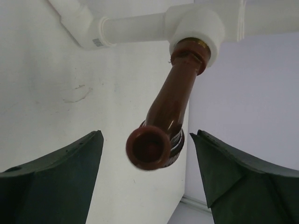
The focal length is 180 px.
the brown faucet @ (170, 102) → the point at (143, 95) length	27.8 centimeters
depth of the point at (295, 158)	53.7 centimeters
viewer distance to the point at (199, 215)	66.1 centimeters
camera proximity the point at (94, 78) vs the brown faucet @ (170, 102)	the brown faucet @ (170, 102)
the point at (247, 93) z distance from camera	56.5 centimeters
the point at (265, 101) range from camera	54.5 centimeters
